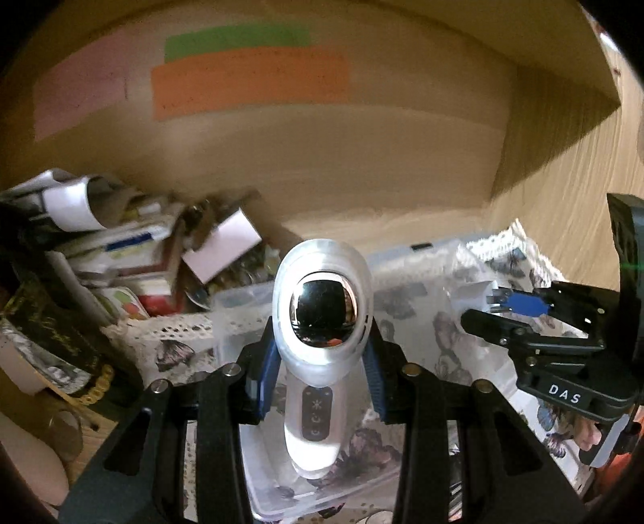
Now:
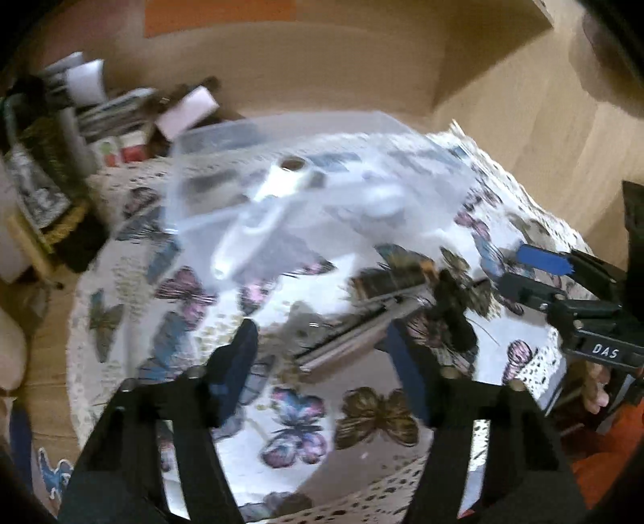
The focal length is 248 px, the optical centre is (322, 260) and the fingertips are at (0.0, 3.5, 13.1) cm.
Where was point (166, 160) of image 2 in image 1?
[203, 314]
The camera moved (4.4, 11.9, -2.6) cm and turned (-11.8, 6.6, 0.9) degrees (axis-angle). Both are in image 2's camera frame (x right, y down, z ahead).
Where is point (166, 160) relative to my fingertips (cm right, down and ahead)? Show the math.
Match in image 1: (203, 314)
Lens distortion: too large to triangulate
Depth by eye ≈ 22.2 cm
Right of the camera ≈ -17.6 cm
Down from the camera ≈ -11.3 cm
Offset = (right, down, depth) − fingertips = (-17.6, -11.3, 22.2) − (0.0, 3.5, 13.1) = (-17.6, -14.8, 9.1) cm
Between the fingers? no
